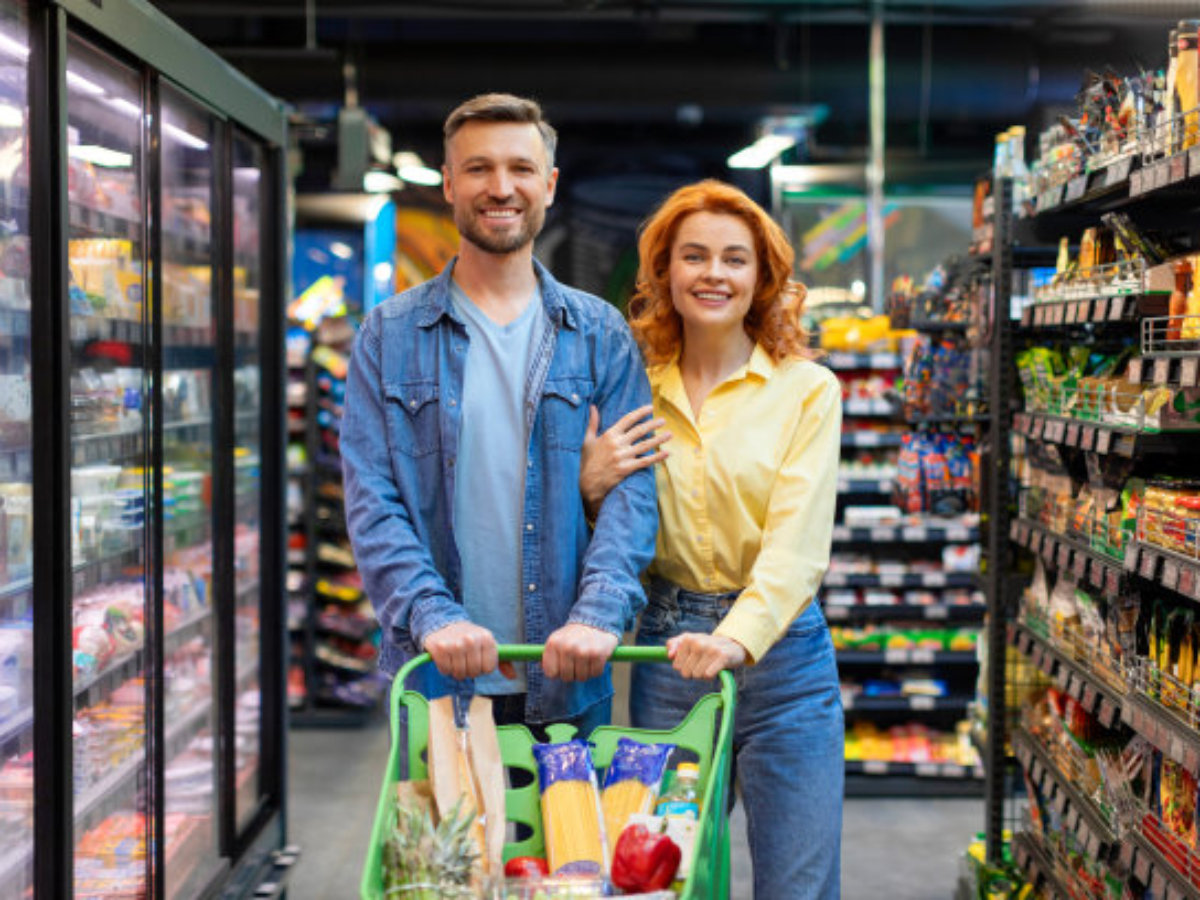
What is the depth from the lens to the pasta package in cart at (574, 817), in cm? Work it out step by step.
Edges: (562, 742), (578, 876)
Actual size across the line of sight ≈ 20.4 cm
Apparent size = √((578 - 562)² + (876 - 742)²) = 135 px
Focal length ≈ 1410 px
Depth = focal length · actual size / apparent size = 1410 · 20.4 / 135 = 213.1 cm
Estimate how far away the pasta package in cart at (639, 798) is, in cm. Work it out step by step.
Edges: (644, 742), (608, 856)
Actual size across the line of sight ≈ 18.7 cm
Apparent size = √((644 - 608)² + (856 - 742)²) = 120 px
Depth = focal length · actual size / apparent size = 1410 · 18.7 / 120 = 219.7 cm
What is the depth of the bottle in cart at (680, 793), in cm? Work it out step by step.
Edges: (682, 762), (681, 815)
Actual size across the line of sight ≈ 8.2 cm
Apparent size = √((682 - 681)² + (815 - 762)²) = 53 px
Depth = focal length · actual size / apparent size = 1410 · 8.2 / 53 = 218.2 cm
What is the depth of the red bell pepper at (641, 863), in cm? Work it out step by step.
Edges: (611, 858), (680, 858)
Actual size across the line of sight ≈ 9.6 cm
Apparent size = 680 - 611 = 69 px
Depth = focal length · actual size / apparent size = 1410 · 9.6 / 69 = 196.2 cm
